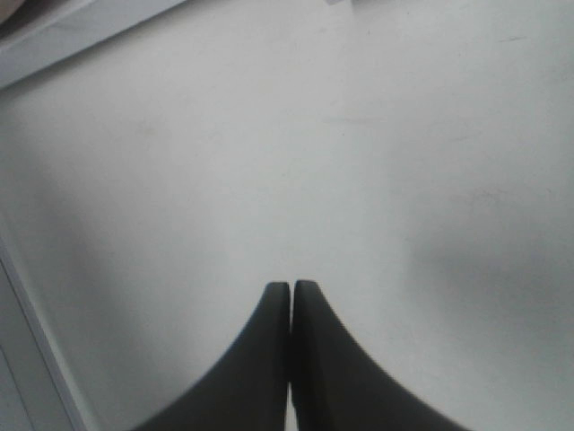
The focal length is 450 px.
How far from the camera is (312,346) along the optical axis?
8.6cm

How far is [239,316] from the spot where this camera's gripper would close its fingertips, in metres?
0.109

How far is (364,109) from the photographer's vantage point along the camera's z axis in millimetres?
202

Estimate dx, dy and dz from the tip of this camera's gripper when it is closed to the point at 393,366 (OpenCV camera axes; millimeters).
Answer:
(43, 38, 65)

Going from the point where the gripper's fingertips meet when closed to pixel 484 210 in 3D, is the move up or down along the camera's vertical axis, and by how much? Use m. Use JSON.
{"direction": "up", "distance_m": 0.026}

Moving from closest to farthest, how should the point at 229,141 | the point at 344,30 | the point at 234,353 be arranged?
the point at 234,353, the point at 344,30, the point at 229,141

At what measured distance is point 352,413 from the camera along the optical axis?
0.064m

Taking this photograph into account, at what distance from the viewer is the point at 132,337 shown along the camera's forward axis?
25.5 centimetres

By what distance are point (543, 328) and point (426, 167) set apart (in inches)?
2.86

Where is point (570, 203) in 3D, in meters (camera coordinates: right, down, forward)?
(0.101, 0.002, 0.162)

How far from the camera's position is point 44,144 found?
1.002 feet

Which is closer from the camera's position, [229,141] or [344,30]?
[344,30]

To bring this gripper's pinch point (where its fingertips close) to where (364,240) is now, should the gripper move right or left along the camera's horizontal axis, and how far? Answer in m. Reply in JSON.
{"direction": "right", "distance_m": 0.034}

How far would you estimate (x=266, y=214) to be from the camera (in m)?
0.221

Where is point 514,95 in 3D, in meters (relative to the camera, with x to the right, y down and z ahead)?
(0.087, -0.039, 0.174)

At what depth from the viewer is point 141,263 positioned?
10.11 inches

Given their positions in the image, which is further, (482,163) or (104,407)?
(104,407)

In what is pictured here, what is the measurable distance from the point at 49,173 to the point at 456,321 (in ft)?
0.868

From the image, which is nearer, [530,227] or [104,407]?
[530,227]

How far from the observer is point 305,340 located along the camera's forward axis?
0.089 meters

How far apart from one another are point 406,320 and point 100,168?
20.2 centimetres

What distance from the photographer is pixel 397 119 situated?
0.194 m

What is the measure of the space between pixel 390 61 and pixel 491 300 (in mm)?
107

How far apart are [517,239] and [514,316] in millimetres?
28

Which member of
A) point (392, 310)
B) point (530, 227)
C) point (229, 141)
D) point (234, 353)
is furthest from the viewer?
point (229, 141)

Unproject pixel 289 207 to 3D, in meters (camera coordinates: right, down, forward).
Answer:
(0.001, 0.005, 0.216)

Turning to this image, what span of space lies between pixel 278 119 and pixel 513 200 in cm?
11.1
